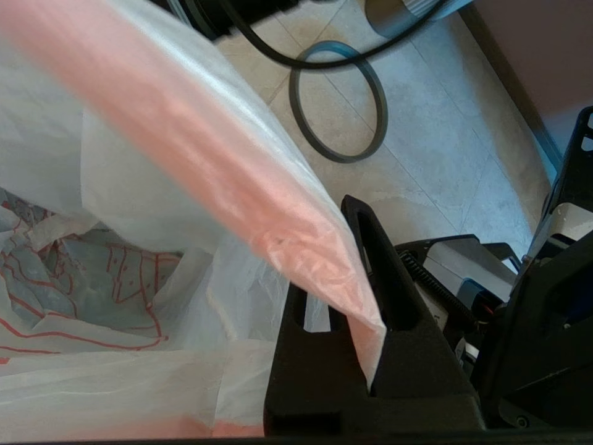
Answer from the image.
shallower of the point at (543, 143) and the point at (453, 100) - The point at (453, 100)
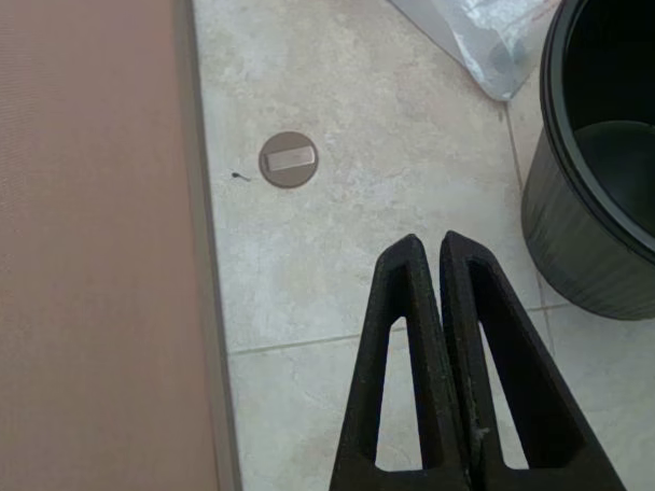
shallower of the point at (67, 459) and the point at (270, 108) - The point at (67, 459)
